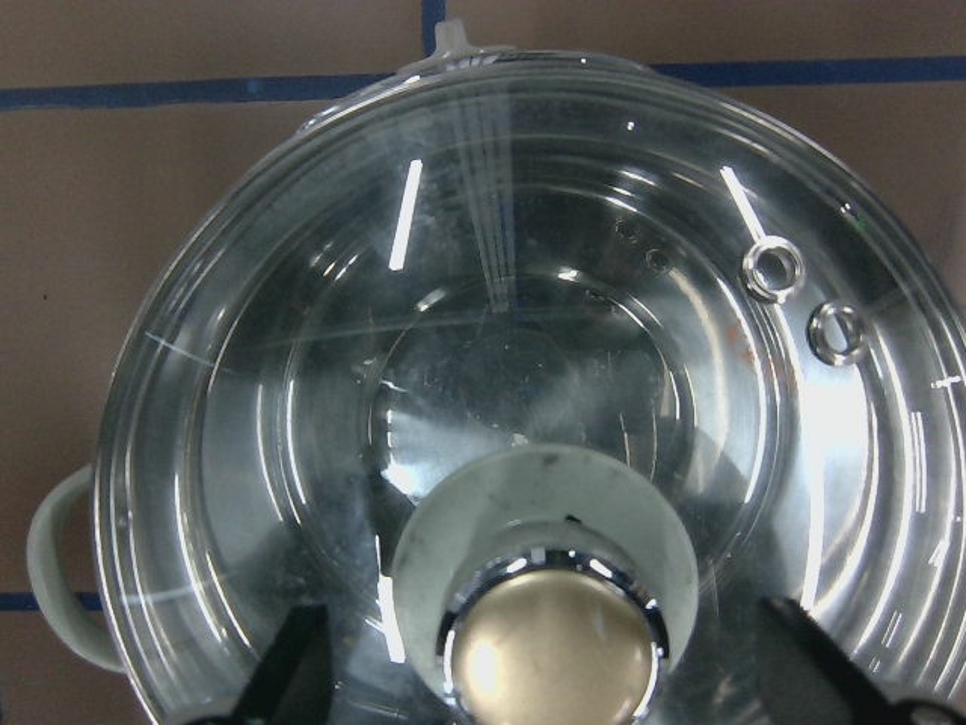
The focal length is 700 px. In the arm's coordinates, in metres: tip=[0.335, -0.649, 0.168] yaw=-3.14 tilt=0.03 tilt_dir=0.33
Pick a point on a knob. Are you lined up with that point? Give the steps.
Knob: at (550, 656)
Going straight down, the gripper lands at: (537, 615)
Error right in the picture: about 0.001 m
Error up in the picture: about 0.006 m, ignoring height (the point only appears below the landing spot because of the viewpoint)
Picture right, in the arm's axes = (cos(yaw), sin(yaw)) = (cos(-3.14), sin(-3.14)) = (-1.000, -0.002)
Picture up, in the arm's axes = (-sin(yaw), cos(yaw)) = (0.002, -1.000)
Move = error right * picture right + error up * picture up = 0.001 * (-1.000, -0.002) + 0.006 * (0.002, -1.000) = (-0.001, -0.006) m
Goal = tip + move = (0.335, -0.649) + (-0.001, -0.006) = (0.334, -0.655) m
Distance to move = sqrt((-0.001)^2 + (-0.006)^2) = 0.006 m
Lined up (within 0.02 m)? 0.006 < 0.02, so yes
